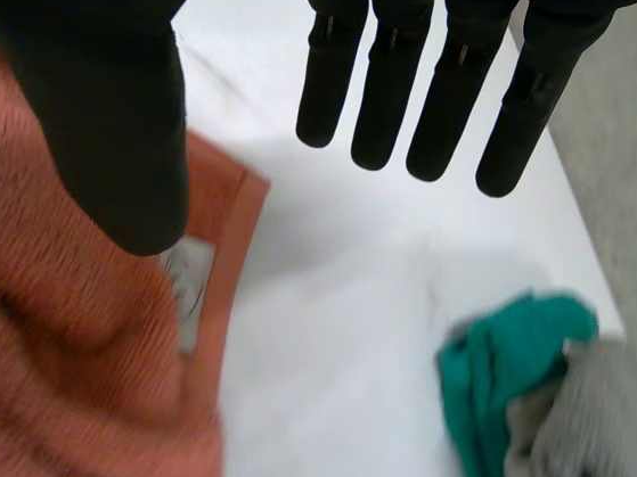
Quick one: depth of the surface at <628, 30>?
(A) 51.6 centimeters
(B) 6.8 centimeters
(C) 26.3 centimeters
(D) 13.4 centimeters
A
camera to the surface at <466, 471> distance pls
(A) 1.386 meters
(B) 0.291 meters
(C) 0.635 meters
B
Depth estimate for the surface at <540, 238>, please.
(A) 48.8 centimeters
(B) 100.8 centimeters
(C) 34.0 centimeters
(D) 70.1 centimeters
A
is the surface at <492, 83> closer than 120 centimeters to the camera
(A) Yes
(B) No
A
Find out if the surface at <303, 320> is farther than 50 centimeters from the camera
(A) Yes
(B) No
B
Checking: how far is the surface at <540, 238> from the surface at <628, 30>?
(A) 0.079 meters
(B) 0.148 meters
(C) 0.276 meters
C
